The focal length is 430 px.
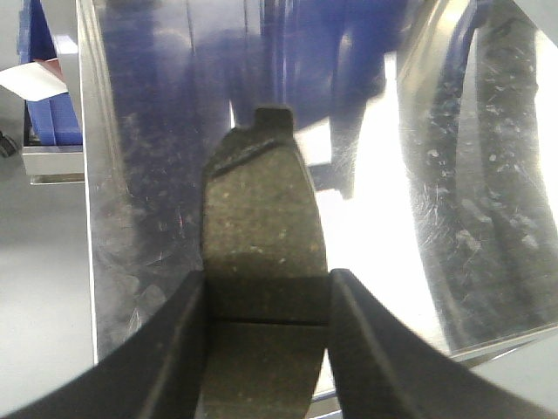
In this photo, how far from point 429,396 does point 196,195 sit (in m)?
0.303

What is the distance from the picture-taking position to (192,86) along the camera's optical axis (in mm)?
438

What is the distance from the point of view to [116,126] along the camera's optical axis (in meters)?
0.398

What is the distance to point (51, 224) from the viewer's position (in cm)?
131.1

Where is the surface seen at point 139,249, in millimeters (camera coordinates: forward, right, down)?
(318, -96, 43)

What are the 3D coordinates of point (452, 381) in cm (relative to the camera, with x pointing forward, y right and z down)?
(6.8, 2.9, 3.0)

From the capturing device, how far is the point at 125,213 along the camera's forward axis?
33.9 cm

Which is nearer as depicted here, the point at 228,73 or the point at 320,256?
the point at 320,256

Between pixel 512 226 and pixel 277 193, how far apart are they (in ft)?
1.091

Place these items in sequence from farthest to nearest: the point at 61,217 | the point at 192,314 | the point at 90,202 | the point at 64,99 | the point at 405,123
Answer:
the point at 61,217 → the point at 64,99 → the point at 405,123 → the point at 90,202 → the point at 192,314

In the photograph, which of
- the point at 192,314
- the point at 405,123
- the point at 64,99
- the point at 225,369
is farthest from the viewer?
the point at 64,99

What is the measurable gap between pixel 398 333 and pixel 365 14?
1.742 feet

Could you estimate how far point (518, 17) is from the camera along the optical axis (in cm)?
56.1

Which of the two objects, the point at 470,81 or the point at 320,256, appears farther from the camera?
the point at 470,81

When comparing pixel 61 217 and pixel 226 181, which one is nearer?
pixel 226 181

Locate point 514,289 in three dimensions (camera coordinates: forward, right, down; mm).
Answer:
(329, 187, 75)

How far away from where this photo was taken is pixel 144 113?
1.346 ft

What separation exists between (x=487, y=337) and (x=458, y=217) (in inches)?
4.10

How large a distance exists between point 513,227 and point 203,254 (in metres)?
0.344

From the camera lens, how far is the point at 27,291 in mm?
1217

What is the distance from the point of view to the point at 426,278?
0.328m

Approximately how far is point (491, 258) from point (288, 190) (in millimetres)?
298

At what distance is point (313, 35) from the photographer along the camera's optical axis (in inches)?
20.26
